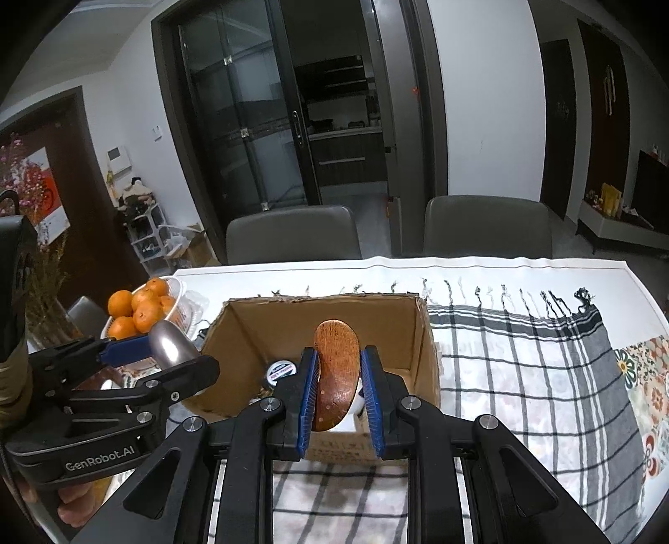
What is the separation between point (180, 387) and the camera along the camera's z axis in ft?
0.339

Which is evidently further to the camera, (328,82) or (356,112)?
(356,112)

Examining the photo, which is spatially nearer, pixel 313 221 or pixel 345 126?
pixel 313 221

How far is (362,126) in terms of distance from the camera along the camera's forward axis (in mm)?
2883

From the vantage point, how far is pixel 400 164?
1379 mm

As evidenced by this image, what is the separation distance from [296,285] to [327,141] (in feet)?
9.548

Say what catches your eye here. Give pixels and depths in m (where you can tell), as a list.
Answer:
- open cardboard box (326,314)
- checked cloth (523,377): 0.297 m
- round tin (281,369)
- mouse (169,345): 0.132 m

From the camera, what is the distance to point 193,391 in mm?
113

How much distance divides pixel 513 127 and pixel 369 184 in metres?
2.310

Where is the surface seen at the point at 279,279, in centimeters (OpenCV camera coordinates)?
(-13.7, -2.0, 58.8)

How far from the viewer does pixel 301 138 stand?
4.040ft

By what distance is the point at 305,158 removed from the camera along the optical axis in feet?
4.304

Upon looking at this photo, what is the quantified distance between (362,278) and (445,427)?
1.585 feet

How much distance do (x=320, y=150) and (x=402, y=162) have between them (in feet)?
6.372

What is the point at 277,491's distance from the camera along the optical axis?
24.1 cm

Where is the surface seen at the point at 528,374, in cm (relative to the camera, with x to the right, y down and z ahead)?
(28.8, 13.1, 29.7)

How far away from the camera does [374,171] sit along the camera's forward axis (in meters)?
2.987

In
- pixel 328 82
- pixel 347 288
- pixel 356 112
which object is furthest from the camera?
pixel 356 112
